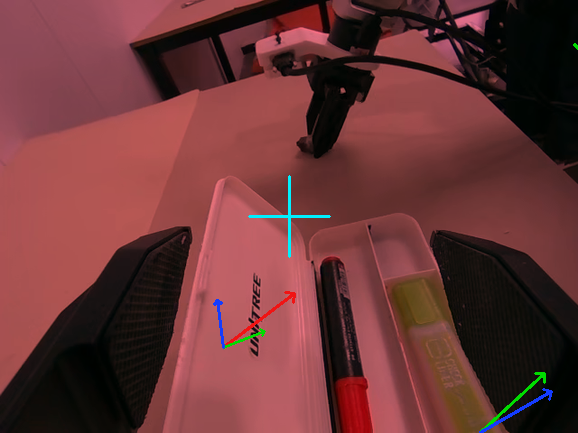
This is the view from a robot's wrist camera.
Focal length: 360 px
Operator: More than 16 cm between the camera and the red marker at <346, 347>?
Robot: Yes.
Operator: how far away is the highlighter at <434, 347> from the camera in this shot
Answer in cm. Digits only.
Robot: 20.1
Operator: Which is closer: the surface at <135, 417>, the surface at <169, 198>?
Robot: surface at <135, 417>
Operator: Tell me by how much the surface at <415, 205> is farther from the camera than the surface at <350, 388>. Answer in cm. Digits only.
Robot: 10.7
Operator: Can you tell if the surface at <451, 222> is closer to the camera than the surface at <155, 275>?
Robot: No.
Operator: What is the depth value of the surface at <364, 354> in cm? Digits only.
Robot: 21.7
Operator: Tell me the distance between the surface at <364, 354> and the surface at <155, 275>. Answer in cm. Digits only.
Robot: 17.6
